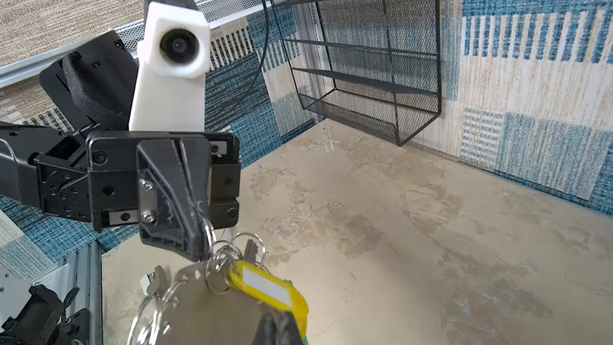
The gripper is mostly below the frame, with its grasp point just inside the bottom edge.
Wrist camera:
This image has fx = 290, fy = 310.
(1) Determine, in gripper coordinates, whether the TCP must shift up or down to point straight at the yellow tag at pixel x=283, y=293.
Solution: down
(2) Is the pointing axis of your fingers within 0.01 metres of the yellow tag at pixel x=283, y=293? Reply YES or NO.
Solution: NO
